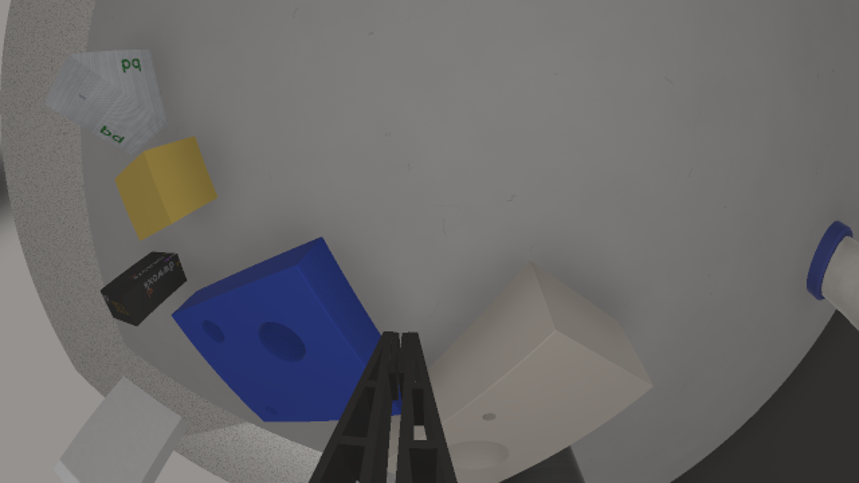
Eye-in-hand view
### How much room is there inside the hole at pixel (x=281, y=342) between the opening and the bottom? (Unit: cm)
1.7 centimetres

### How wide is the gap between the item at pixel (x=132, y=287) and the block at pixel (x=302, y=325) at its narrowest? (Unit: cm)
1.2 centimetres

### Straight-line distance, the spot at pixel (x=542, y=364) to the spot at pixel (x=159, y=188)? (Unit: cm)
22.1 centimetres

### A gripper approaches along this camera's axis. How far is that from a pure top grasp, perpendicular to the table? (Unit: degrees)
26 degrees

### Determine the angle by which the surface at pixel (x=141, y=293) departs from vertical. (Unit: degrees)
0 degrees

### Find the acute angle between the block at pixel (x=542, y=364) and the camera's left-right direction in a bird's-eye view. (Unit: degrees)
58 degrees

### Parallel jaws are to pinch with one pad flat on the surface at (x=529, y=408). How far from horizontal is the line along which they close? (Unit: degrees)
90 degrees

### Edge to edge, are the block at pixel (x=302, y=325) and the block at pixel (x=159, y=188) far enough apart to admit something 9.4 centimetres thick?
No

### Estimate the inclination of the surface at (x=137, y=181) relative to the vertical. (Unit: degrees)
90 degrees

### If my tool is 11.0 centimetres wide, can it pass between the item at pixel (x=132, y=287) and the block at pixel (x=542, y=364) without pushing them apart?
Yes

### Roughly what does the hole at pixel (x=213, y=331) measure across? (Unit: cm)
2.1 centimetres

